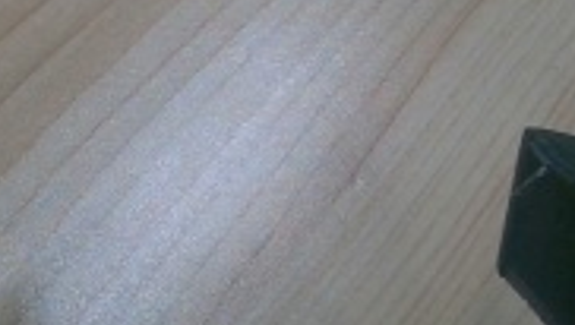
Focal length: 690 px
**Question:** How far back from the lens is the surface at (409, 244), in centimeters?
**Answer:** 13.4 centimeters.

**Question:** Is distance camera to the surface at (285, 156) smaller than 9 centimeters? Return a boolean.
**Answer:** False

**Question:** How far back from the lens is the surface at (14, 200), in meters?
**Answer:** 0.124 meters.

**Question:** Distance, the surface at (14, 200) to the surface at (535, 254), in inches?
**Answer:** 3.5 inches.

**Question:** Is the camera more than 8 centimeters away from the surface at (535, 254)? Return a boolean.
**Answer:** True

